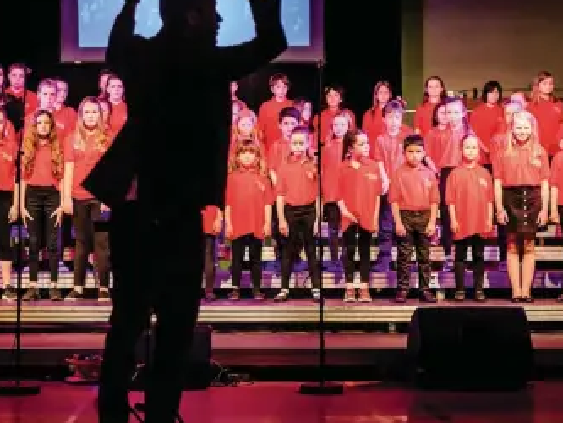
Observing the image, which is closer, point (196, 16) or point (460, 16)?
point (196, 16)

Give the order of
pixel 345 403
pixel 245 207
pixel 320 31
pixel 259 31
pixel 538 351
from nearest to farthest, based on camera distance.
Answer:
pixel 259 31 < pixel 345 403 < pixel 538 351 < pixel 245 207 < pixel 320 31

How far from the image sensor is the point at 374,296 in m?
10.6

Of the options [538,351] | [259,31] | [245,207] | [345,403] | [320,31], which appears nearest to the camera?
[259,31]

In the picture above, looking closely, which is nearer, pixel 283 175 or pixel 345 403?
pixel 345 403

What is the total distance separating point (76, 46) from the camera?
13397 mm

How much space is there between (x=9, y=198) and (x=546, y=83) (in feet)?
16.8

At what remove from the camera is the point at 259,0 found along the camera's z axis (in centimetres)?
441

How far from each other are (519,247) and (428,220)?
0.76m

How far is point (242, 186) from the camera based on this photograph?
10089 mm

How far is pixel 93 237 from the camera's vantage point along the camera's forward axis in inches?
392

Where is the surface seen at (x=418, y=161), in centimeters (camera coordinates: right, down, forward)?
(111, -41, 1021)

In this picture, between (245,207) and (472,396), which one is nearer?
(472,396)

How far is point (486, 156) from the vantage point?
37.8 feet

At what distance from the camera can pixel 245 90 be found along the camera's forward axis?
13.6 metres

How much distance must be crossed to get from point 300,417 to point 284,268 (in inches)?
150

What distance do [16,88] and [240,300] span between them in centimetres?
264

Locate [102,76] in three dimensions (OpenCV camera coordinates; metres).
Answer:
(-1.57, -1.18, 10.83)

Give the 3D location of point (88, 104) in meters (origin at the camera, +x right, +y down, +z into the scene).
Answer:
(-1.54, -0.86, 9.87)

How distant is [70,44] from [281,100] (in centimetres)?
281

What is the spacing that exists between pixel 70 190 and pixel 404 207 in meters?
2.69

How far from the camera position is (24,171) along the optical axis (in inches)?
386

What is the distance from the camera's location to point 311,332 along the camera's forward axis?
31.3 ft
